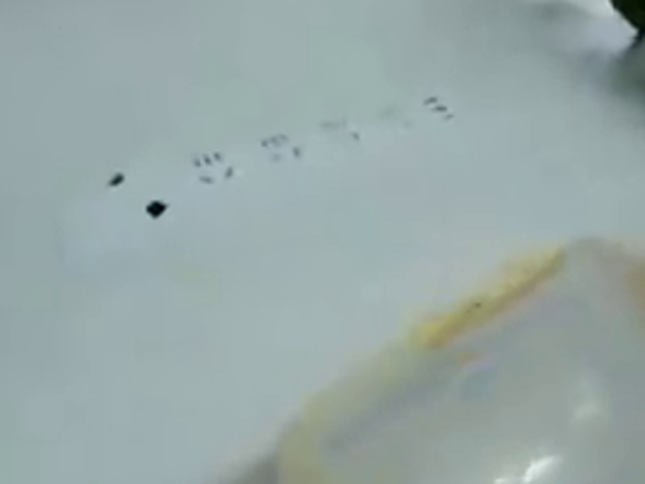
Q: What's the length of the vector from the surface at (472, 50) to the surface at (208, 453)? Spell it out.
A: forty centimetres
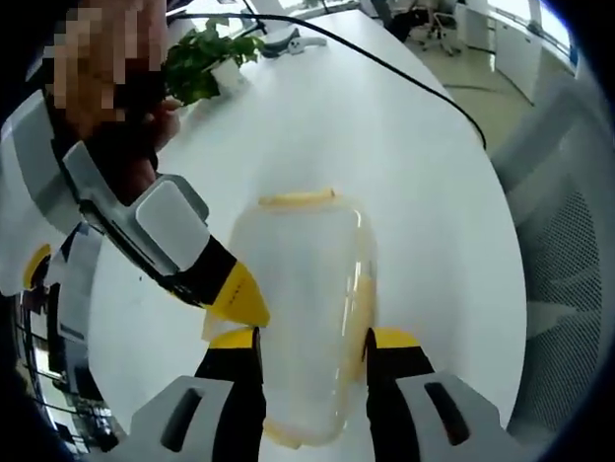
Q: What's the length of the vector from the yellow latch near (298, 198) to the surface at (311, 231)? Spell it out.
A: five centimetres
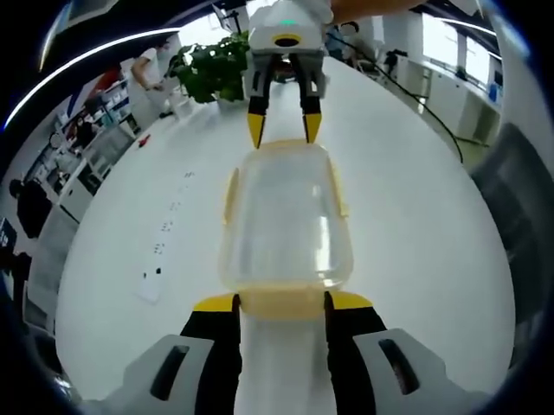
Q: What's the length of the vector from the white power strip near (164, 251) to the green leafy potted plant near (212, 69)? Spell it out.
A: forty-eight centimetres
